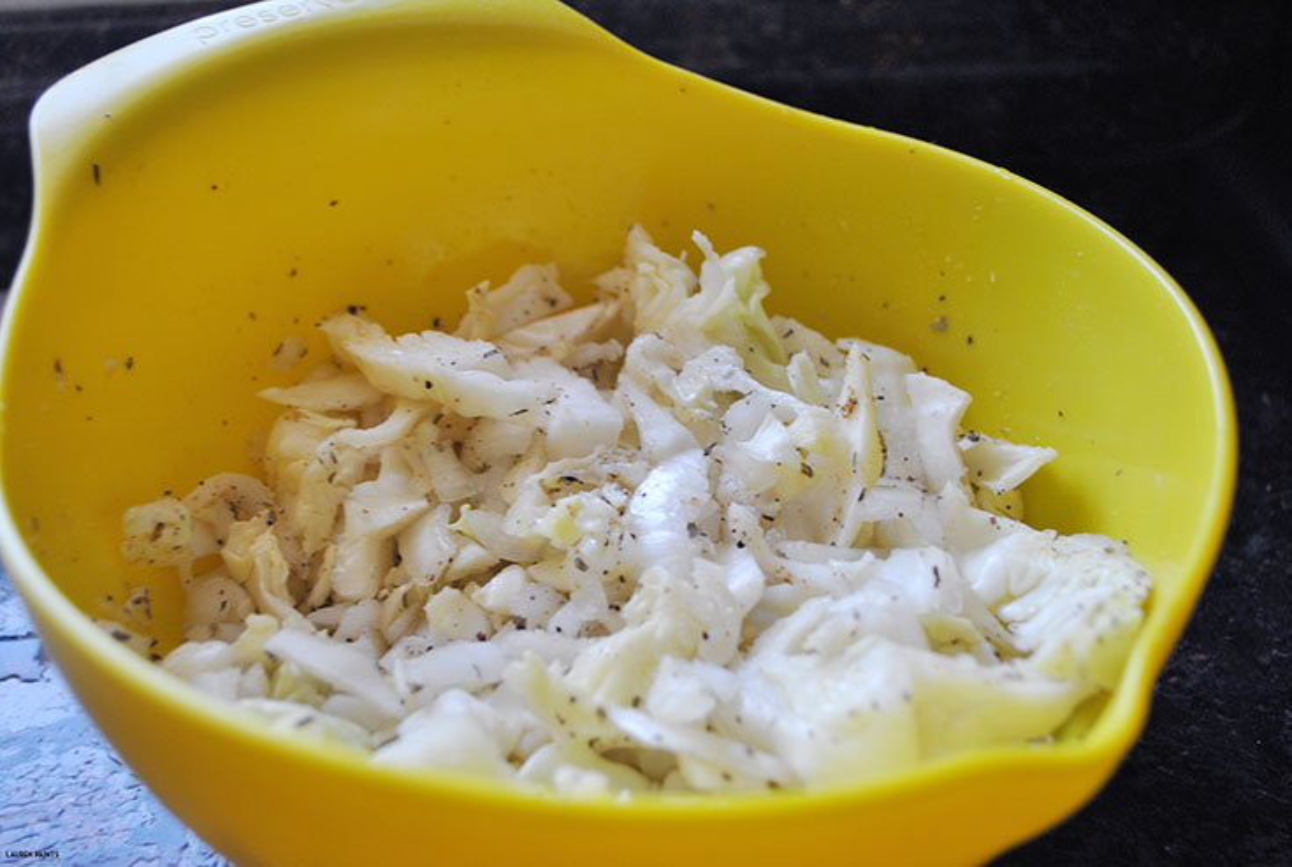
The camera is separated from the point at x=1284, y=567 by 388 mm.
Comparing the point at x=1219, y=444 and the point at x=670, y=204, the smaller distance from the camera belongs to the point at x=1219, y=444.
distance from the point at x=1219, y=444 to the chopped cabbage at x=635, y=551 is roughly 98 mm
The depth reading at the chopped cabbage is 321 mm.
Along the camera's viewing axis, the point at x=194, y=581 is 341 mm out.
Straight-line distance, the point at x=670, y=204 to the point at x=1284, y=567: 148 mm.
